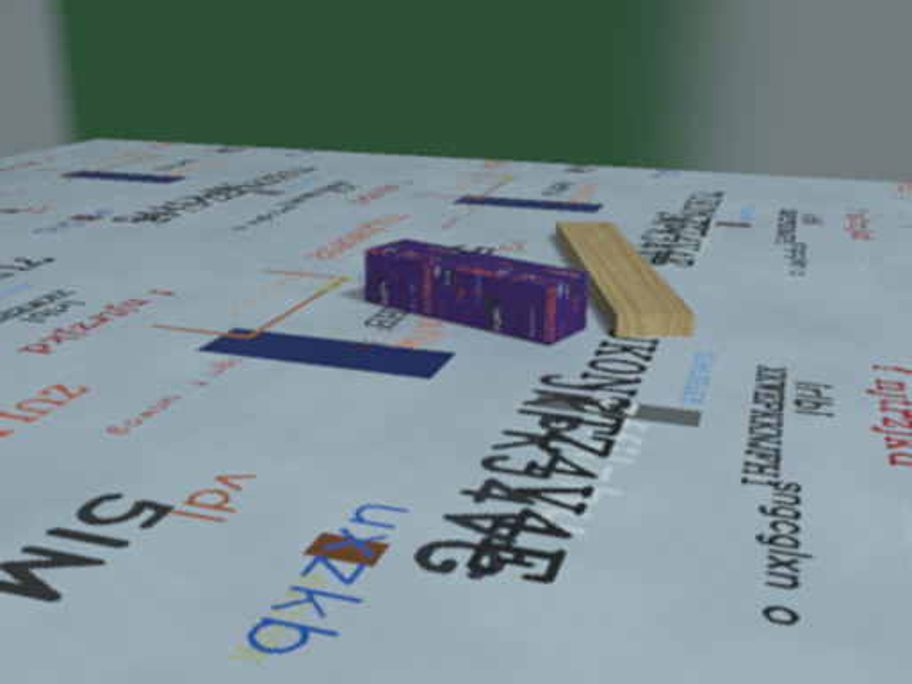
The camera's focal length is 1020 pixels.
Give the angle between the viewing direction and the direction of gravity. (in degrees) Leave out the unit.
71

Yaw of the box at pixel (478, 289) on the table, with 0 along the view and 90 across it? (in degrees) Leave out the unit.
53

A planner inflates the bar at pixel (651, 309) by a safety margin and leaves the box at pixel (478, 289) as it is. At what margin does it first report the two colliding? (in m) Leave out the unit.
0.010

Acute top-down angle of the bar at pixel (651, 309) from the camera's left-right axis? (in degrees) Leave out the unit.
87

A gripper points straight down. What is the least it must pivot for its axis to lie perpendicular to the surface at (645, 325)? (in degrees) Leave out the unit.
88

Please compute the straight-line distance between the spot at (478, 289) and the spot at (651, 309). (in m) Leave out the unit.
0.066

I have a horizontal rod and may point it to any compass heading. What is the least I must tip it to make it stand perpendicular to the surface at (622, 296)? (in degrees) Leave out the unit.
90

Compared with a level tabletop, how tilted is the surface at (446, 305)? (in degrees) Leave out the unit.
90

